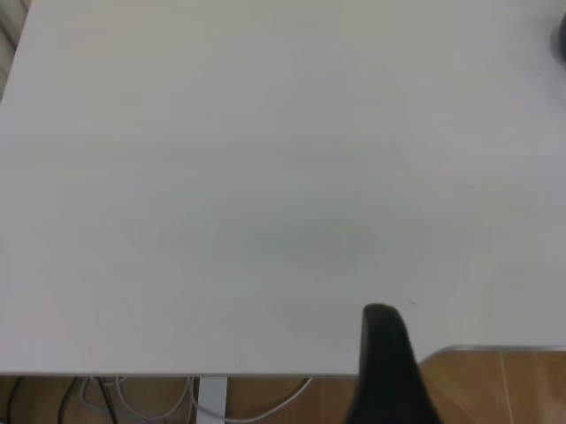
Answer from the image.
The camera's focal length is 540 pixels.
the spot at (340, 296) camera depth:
46.3 centimeters
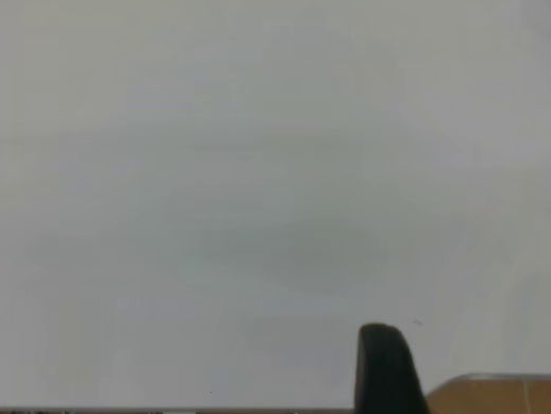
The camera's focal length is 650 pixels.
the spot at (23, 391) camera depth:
44.3 centimeters
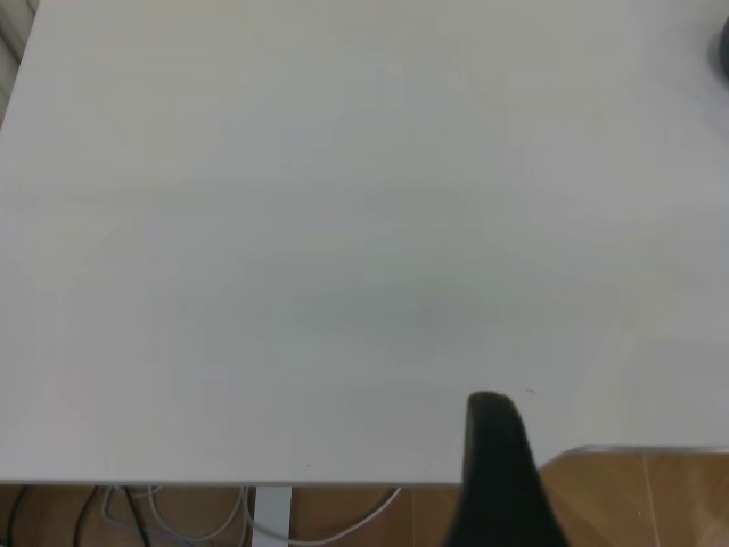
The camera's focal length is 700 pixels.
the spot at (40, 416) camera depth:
46.1 centimeters
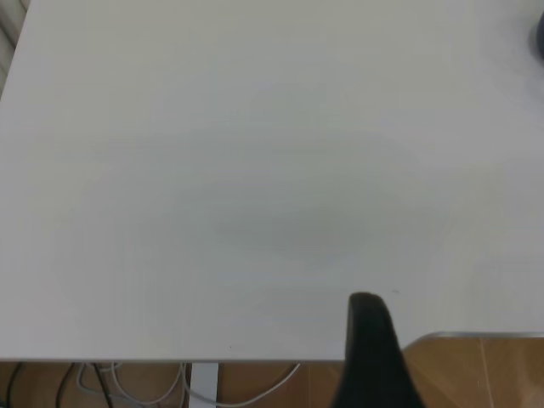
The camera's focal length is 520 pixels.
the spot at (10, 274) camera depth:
47.6 centimeters
